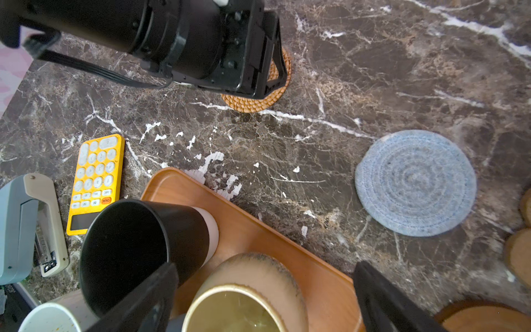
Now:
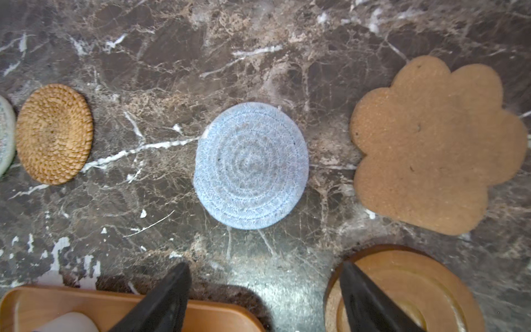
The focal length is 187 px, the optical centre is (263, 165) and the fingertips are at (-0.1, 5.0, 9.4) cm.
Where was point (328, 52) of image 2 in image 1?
[527, 130]
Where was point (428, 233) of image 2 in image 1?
out of view
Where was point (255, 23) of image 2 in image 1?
[466, 77]
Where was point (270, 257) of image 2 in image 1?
[396, 260]
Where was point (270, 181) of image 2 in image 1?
[429, 202]
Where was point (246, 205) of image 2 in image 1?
[397, 210]
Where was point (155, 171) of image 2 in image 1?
[322, 144]
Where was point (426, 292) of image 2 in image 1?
out of view
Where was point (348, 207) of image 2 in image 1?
[490, 259]
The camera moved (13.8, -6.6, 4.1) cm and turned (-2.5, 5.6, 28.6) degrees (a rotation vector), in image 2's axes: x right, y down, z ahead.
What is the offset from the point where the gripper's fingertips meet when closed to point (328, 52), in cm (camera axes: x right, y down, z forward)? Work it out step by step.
Same point in image 1: (527, 130)
Lens distortion: small
Corrected for the turn = (527, 130) rotated by (2.5, -5.6, -28.6) degrees = (440, 19)
Shift in x = 440 - 328 = 112 px
Pixels from centre = 440 - 263 = 177 px
Depth = (focal length · move right - pixels from centre · move ahead) / shift = (187 · 13.8 - 177 · 4.1) / 112 = (2580.6 - 725.7) / 112 = 1854.9 / 112 = 16.6 cm
Right of the camera ≈ 5.7 cm
Down from the camera ≈ -9.5 cm
Offset = (right, down, depth) - fingertips = (5.7, -9.5, 16.6) - (-0.1, 5.0, 9.4) = (5.8, -14.5, 7.2) cm
Between the fingers? no
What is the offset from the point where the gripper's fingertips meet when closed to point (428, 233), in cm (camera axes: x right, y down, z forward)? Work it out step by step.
Same point in image 1: out of view, so can't triangulate
Estimated depth ≈ 14.8 cm
Right of the camera ≈ 13.1 cm
Down from the camera ≈ 5.0 cm
Offset = (right, down, depth) - fingertips = (13.1, 5.0, 14.8) - (-0.1, 5.0, 9.4) = (13.2, 0.0, 5.4) cm
Between the fingers? no
